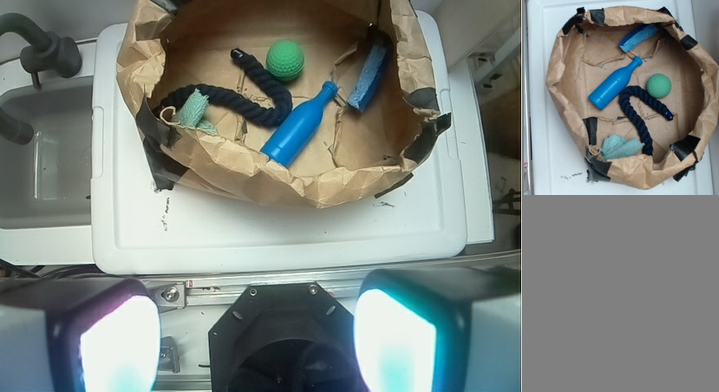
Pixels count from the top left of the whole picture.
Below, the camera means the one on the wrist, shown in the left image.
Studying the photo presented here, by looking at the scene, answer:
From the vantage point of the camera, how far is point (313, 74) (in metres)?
0.29

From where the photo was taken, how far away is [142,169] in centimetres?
29.8

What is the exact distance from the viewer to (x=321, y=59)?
294mm

